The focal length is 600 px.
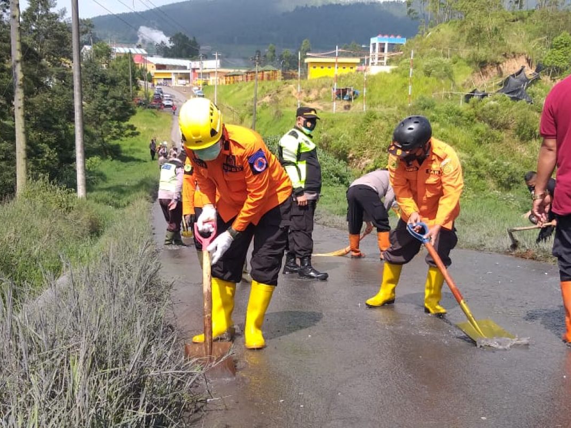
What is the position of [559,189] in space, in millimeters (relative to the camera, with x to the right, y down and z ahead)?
(2060, -187, 4530)

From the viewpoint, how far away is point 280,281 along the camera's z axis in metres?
7.06

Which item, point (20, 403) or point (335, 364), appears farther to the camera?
point (335, 364)

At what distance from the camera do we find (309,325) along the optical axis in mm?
5287

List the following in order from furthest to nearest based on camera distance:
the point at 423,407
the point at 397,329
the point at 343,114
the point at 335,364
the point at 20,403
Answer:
1. the point at 343,114
2. the point at 397,329
3. the point at 335,364
4. the point at 423,407
5. the point at 20,403

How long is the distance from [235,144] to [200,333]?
1.69 m

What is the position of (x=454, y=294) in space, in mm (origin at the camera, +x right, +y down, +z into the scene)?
(1404, 668, 5008)

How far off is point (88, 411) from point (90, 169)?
3567 cm

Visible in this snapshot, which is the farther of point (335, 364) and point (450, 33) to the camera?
point (450, 33)

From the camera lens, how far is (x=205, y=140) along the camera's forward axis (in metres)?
4.06

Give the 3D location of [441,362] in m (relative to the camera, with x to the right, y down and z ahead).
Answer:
(1.11, 1.06, 4.30)

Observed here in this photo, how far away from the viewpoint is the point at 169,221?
32.5 feet

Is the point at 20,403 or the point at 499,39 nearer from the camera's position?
the point at 20,403

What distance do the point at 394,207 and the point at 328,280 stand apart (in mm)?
1264

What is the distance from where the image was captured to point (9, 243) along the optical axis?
6223 millimetres

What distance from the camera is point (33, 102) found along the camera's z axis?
22.8m

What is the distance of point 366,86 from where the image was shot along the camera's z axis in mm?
35211

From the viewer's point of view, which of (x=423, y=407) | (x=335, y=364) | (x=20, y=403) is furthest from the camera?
(x=335, y=364)

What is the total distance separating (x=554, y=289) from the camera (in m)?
6.55

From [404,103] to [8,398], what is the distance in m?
29.0

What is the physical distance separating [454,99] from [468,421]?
28513 millimetres

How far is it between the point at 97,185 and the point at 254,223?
2472cm

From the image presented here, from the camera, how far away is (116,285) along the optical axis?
4350 millimetres
